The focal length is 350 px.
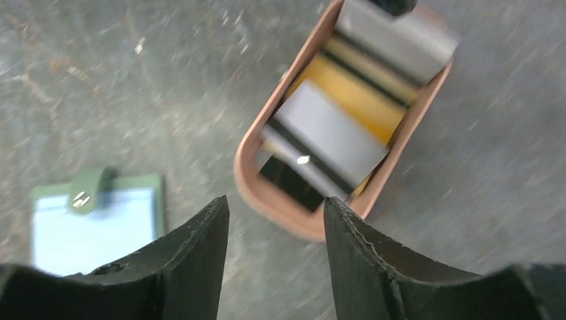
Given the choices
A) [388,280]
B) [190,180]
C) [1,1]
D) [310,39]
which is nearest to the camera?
[388,280]

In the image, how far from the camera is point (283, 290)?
0.269m

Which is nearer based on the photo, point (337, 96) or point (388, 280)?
point (388, 280)

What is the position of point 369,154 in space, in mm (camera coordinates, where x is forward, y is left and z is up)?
(264, -66, 4)

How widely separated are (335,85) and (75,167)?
0.734ft

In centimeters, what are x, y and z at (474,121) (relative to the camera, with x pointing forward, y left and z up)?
(29.2, -16.3, 3.3)

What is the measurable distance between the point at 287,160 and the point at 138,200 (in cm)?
12.2

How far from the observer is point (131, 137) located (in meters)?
0.285

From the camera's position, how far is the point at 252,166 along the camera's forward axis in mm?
270

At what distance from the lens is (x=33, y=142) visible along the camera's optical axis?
284 mm

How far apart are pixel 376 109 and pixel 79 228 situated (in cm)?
25.2

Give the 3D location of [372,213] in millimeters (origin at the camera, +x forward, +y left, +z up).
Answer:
(279, -72, -44)

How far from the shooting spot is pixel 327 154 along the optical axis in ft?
0.877

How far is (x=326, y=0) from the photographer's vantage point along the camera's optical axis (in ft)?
1.007

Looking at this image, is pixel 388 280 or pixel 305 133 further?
pixel 305 133

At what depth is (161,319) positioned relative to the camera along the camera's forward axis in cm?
6.3

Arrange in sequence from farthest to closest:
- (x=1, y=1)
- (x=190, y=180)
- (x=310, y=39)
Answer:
(x=1, y=1), (x=190, y=180), (x=310, y=39)

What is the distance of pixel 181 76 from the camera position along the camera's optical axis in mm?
294

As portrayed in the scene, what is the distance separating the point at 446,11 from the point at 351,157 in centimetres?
16.5

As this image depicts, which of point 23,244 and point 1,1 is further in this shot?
point 1,1

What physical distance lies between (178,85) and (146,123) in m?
0.042

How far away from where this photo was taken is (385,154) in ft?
0.862

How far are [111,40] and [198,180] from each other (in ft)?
0.478
